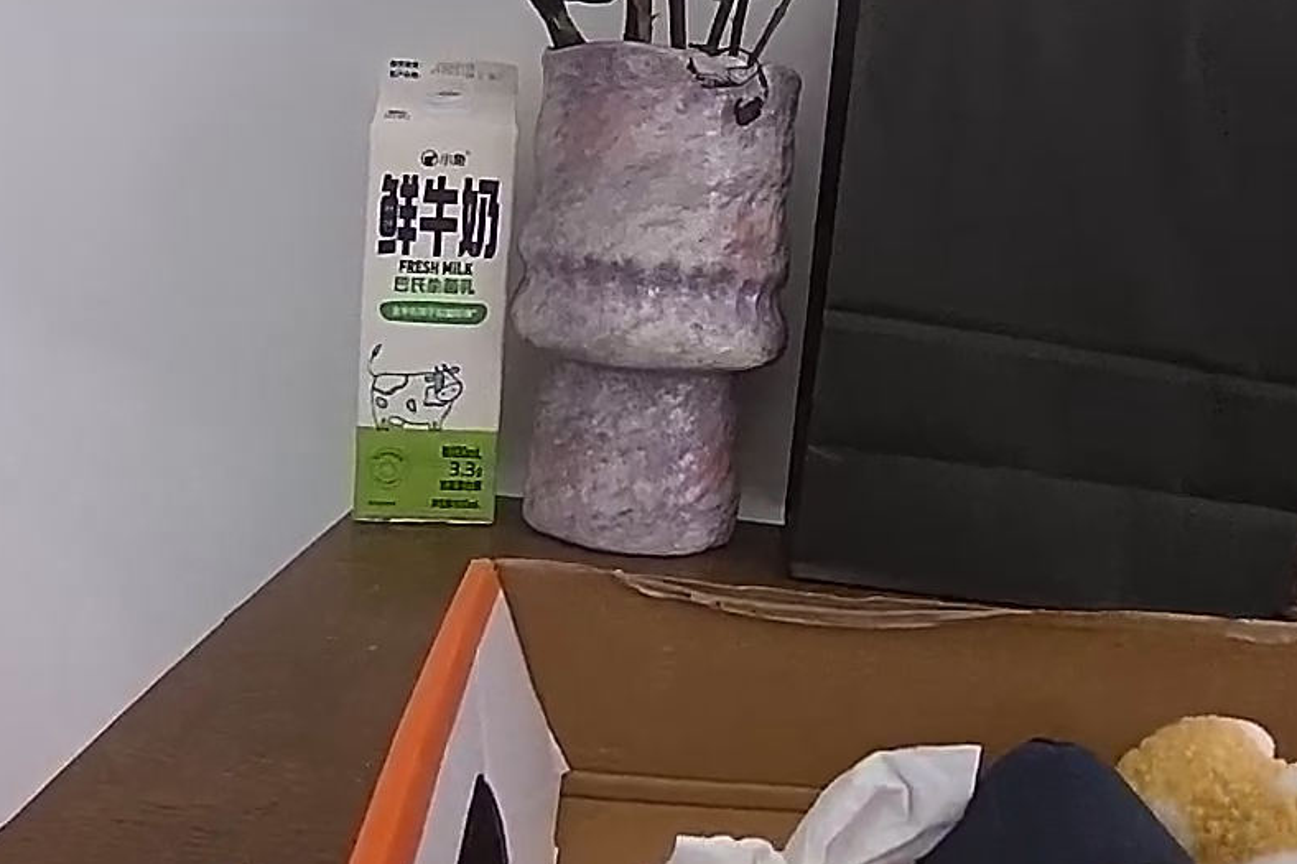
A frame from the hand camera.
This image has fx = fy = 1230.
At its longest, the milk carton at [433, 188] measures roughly 23.2 cm.
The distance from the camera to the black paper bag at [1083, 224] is 53.2 cm.
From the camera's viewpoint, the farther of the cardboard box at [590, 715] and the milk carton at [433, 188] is the milk carton.
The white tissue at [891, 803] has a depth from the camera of 27.4 cm.
